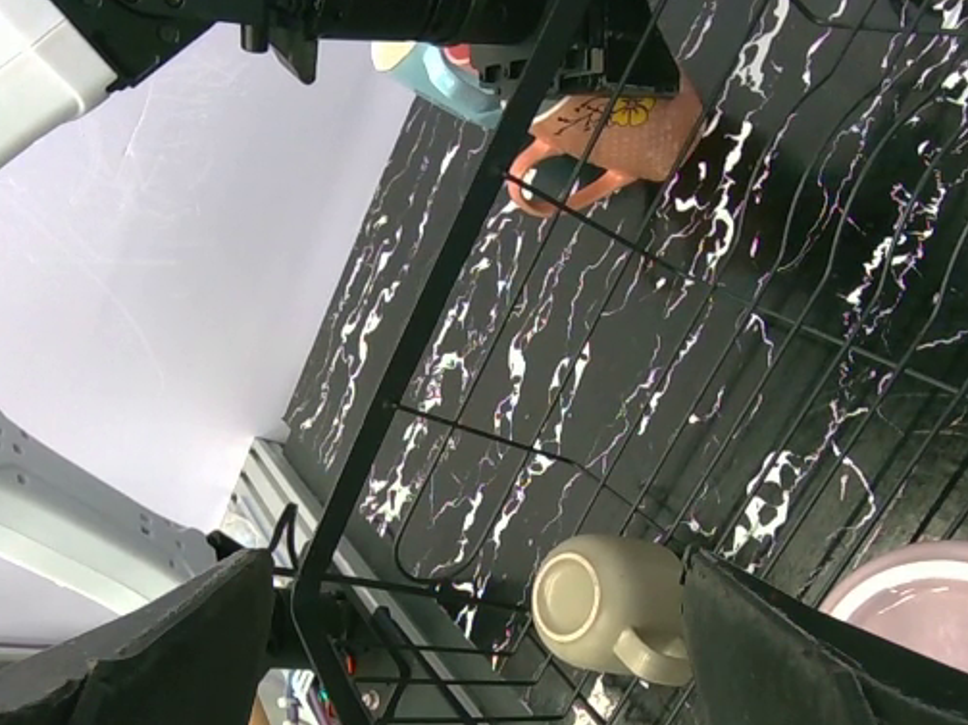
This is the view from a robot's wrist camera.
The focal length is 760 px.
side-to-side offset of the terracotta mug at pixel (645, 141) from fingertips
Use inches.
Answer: right 3.8 inches
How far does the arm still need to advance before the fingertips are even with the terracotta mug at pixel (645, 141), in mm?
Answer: around 329 millimetres
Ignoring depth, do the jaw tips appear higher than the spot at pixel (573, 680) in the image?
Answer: yes
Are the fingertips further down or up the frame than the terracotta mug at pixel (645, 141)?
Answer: down
